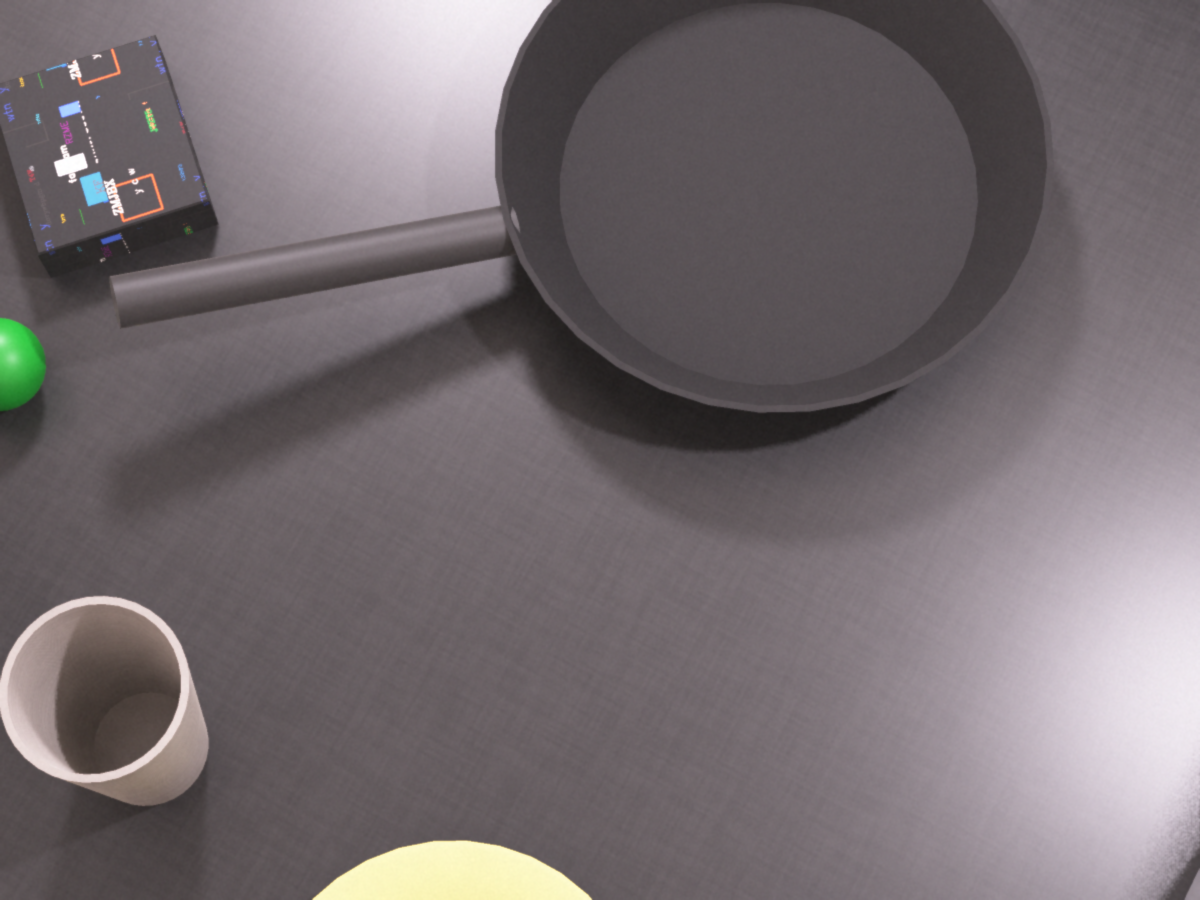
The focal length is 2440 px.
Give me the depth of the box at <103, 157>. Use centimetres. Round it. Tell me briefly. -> 107 cm from the camera.
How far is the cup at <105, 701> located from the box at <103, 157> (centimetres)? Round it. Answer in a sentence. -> I'd say 24 cm.
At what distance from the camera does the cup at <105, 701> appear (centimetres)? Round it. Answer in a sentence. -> The cup at <105, 701> sits about 101 cm away.
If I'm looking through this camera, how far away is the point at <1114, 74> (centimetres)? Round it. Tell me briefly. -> 111 cm or so.
